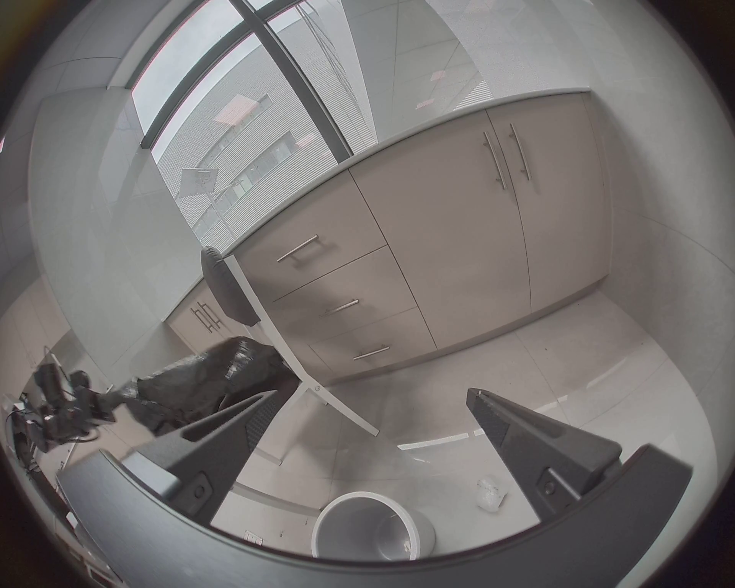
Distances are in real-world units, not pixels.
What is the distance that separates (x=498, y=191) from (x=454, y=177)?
12.4cm

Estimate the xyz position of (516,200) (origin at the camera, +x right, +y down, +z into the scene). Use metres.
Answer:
(0.391, -0.245, 0.411)

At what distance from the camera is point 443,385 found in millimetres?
697

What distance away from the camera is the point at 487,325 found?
63.0 cm

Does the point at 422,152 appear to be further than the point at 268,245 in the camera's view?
No

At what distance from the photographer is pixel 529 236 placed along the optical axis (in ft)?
1.476

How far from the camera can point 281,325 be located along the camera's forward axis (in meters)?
0.715

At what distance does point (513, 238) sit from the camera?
462 millimetres

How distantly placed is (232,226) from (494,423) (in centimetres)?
137.5

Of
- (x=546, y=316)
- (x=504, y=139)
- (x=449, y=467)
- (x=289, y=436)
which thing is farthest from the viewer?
(x=289, y=436)

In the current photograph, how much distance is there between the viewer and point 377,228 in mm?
495

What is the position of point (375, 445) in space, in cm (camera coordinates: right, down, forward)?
(2.9, 54.9, 61.4)

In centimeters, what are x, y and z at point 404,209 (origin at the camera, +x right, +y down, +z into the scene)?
(9.2, -21.1, 46.3)

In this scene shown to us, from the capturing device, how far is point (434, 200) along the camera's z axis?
443 mm

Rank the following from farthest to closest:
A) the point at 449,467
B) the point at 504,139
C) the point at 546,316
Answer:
the point at 546,316, the point at 449,467, the point at 504,139

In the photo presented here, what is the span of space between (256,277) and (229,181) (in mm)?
747

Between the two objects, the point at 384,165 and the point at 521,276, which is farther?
the point at 521,276

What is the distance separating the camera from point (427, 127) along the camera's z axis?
353mm

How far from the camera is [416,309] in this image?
616 millimetres

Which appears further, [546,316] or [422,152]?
[546,316]

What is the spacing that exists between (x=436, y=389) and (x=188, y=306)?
114.3 centimetres

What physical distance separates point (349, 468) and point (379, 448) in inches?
5.37

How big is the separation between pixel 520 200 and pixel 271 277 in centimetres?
76.1
